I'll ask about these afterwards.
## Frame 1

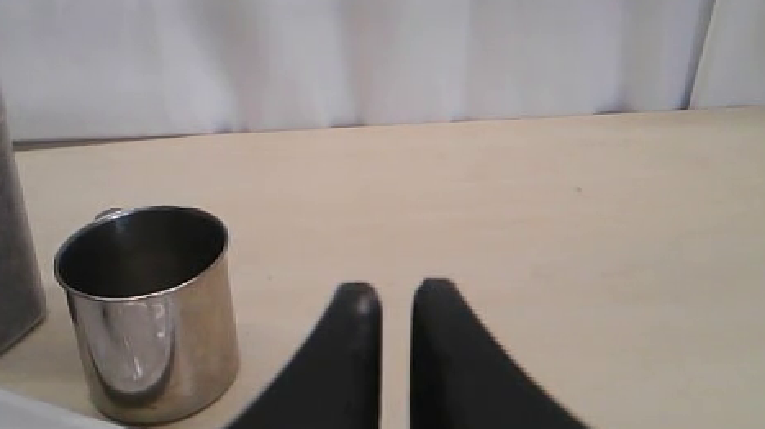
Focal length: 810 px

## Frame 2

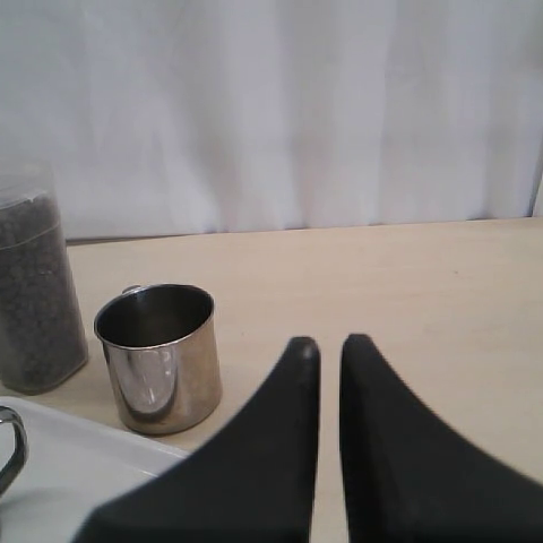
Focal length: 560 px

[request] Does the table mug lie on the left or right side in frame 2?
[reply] left
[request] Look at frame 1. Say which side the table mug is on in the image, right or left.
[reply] left
